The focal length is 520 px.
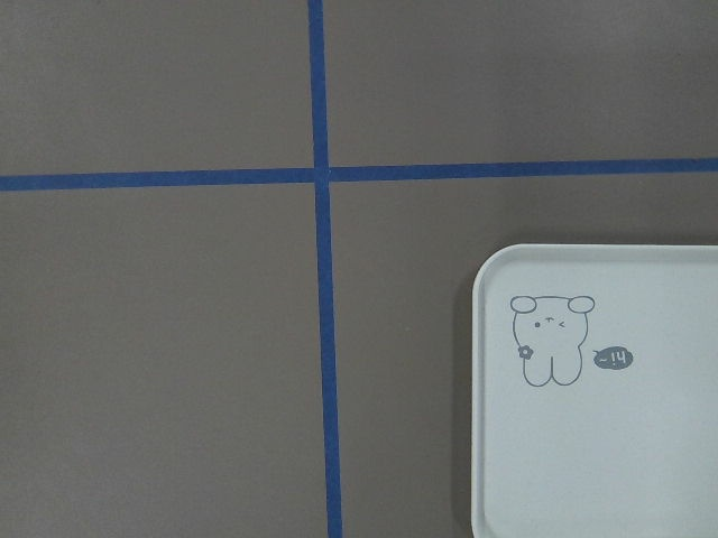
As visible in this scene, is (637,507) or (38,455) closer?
(38,455)

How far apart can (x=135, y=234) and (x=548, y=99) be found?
296 millimetres

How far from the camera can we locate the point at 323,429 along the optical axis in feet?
1.159

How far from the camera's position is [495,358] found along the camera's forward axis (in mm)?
358

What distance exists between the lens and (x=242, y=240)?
13.78 inches

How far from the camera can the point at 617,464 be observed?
0.364 m

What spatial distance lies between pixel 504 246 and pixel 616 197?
8.7cm

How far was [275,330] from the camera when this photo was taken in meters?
0.351

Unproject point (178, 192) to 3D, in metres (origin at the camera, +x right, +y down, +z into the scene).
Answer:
(-0.120, -0.053, 0.347)

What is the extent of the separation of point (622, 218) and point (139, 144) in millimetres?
334

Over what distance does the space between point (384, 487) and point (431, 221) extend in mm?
184

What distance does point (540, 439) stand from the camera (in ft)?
1.181

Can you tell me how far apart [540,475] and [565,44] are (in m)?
0.301

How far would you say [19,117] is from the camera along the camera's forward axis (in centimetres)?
34.1

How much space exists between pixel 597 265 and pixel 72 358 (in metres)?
0.360

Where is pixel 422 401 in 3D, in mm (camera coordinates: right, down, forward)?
(43, 89, 356)

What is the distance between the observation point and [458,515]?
0.358 m

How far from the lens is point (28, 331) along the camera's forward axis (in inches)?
13.45

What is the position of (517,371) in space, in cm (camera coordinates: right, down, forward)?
(10.9, 6.9, 35.9)
